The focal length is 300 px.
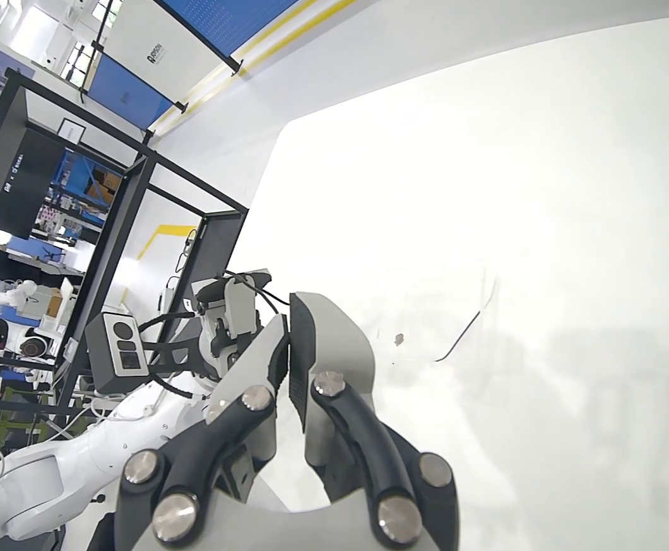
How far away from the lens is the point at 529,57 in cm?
34.8

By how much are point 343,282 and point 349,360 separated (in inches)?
12.57

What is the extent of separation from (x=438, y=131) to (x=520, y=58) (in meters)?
0.113

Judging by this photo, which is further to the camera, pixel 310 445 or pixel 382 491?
pixel 310 445

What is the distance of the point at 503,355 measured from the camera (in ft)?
0.875

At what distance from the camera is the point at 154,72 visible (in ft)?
9.702

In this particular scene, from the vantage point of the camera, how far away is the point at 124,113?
3553 millimetres

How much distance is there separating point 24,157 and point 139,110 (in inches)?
59.87

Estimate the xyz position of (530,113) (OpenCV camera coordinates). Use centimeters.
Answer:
(20.0, -16.5, 32.7)

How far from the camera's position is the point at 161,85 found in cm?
312.4

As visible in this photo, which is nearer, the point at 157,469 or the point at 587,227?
the point at 157,469

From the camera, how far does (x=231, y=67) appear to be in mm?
2715

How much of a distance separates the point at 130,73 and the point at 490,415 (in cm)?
421.1

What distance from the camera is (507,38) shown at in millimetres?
1161

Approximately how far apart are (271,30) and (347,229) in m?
2.802

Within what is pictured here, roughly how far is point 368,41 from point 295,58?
0.720m

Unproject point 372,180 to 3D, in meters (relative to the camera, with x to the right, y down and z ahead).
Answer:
(0.050, -0.130, 0.441)

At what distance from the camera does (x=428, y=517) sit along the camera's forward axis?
0.194 feet

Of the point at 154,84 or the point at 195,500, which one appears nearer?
the point at 195,500

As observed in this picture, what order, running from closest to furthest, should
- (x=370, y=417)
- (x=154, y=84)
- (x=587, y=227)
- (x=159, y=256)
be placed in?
(x=370, y=417) < (x=587, y=227) < (x=159, y=256) < (x=154, y=84)

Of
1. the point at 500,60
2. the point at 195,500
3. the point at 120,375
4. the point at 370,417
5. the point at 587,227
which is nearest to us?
the point at 195,500

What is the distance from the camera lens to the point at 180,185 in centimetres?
262.0

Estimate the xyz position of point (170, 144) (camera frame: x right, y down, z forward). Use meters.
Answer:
(-2.041, -1.616, 3.582)
